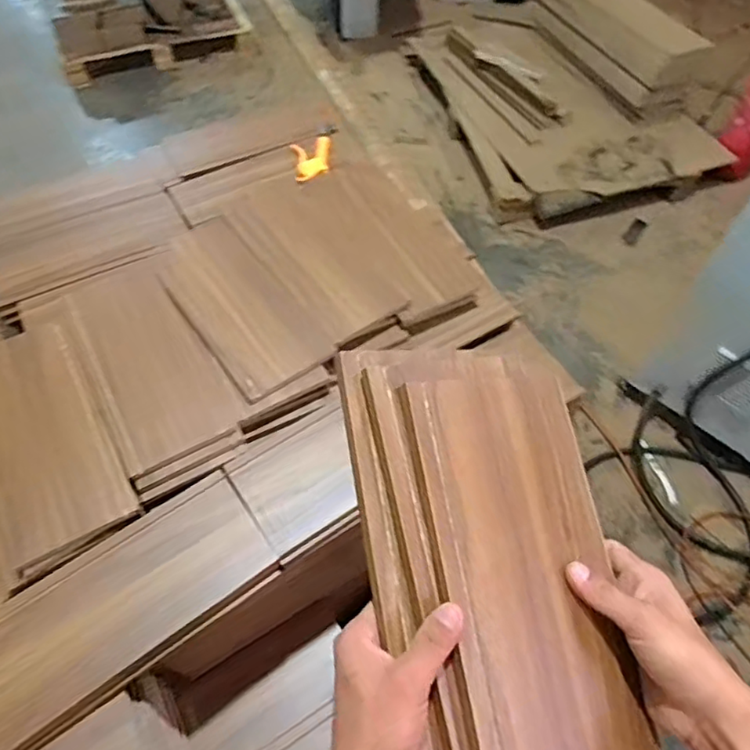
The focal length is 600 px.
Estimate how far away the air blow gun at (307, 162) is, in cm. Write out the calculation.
Edge pixels: (329, 136), (296, 181)
Actual size ≈ 11.2 cm
Size in pixels = √((329 - 296)² + (181 - 136)²) = 56 px
Distance = focal length · actual size / size in pixels = 600 · 11.2 / 56 = 120.0 cm
